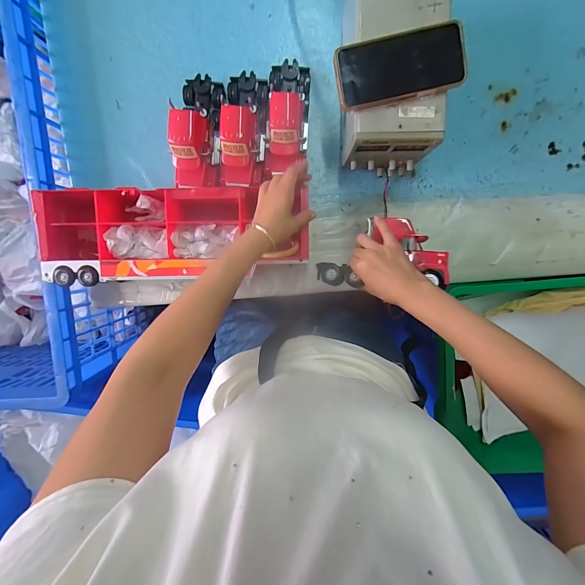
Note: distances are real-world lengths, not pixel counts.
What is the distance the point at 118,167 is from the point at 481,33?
70.6 centimetres

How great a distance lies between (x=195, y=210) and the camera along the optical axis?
659 mm

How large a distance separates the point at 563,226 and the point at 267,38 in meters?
0.652

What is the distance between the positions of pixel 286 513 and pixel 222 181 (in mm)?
496

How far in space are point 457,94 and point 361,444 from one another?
63.9 cm

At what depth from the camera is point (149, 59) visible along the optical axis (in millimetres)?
564

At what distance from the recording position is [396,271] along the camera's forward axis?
1.389ft

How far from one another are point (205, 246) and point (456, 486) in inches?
18.61

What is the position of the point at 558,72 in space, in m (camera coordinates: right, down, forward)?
(0.479, -0.397, 0.549)

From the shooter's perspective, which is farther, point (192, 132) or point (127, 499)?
point (192, 132)

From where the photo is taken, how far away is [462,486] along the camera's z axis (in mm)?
193

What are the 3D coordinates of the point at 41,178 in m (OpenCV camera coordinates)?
(-0.447, -0.202, 0.543)

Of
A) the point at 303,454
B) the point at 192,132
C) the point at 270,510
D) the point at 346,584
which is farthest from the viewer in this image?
the point at 192,132

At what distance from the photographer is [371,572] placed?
14.8cm

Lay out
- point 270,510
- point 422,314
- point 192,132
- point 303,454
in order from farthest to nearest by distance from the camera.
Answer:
point 192,132 → point 422,314 → point 303,454 → point 270,510

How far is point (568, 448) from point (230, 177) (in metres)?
0.550

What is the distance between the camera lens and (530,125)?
56.0 cm

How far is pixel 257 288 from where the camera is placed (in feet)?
2.010

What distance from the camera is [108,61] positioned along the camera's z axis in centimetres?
56.2

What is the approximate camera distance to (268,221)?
0.430 meters

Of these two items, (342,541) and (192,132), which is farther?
(192,132)

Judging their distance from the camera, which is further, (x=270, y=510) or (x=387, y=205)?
(x=387, y=205)

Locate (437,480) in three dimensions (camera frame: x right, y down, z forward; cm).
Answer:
(9.1, 11.8, 19.2)
